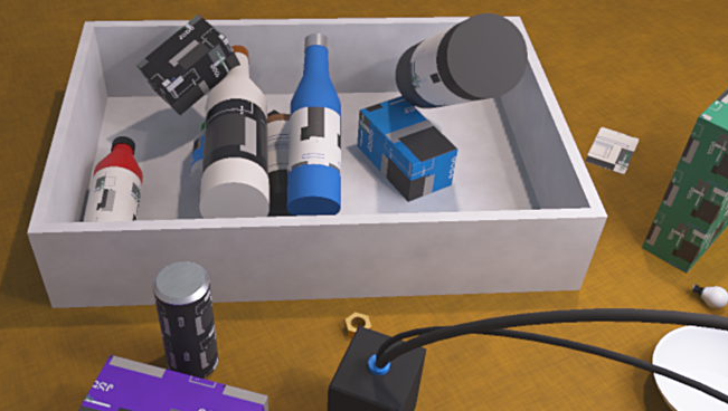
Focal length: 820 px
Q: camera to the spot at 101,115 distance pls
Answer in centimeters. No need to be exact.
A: I'd say 112 cm.
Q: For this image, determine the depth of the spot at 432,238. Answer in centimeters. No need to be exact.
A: 87 cm from the camera.
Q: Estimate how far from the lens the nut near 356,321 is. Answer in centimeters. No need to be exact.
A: That's 90 cm.
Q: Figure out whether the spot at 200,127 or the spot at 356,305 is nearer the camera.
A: Pretty sure it's the spot at 356,305.
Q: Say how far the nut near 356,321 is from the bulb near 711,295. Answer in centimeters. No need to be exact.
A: About 40 cm apart.
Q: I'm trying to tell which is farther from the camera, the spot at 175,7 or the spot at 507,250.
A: My answer is the spot at 175,7.
